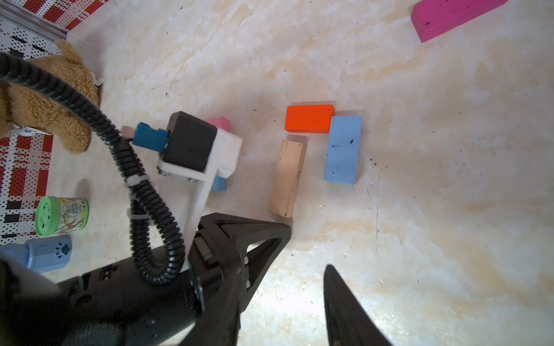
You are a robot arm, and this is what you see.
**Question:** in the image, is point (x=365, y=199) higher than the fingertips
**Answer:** yes

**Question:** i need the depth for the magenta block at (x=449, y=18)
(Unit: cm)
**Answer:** 16.2

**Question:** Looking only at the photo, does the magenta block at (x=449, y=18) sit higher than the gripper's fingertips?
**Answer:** yes

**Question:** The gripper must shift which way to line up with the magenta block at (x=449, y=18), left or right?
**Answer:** right

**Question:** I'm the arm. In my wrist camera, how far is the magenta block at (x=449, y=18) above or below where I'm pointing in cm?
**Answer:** up 12.2

